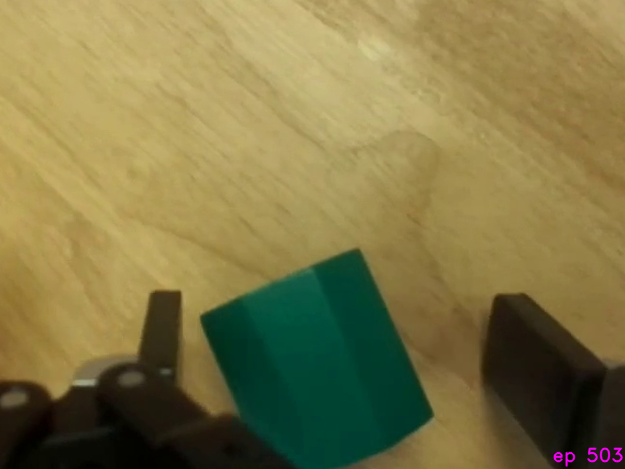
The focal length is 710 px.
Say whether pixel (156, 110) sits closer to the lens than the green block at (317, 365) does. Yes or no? no
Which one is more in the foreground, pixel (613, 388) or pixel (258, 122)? pixel (613, 388)
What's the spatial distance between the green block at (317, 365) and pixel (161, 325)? about 31 mm
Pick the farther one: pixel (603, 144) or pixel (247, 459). pixel (603, 144)
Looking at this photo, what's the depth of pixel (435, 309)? about 178 mm
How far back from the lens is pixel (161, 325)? about 137 mm
